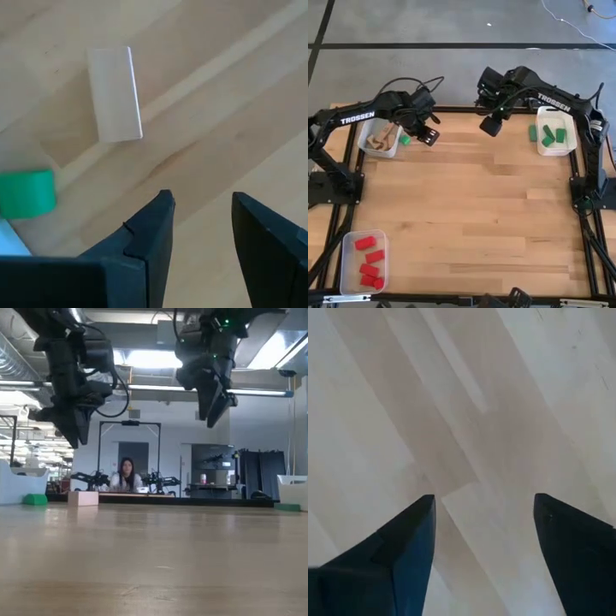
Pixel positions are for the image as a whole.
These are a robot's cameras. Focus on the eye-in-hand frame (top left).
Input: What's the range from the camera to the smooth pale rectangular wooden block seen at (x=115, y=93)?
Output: Its depth is about 7.2 inches.
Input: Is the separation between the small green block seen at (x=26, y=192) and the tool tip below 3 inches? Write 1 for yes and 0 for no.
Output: 0
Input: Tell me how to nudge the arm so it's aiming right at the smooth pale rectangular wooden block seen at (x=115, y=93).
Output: 2.1 inches to the left and 1.3 inches up to line up with the smooth pale rectangular wooden block seen at (x=115, y=93).
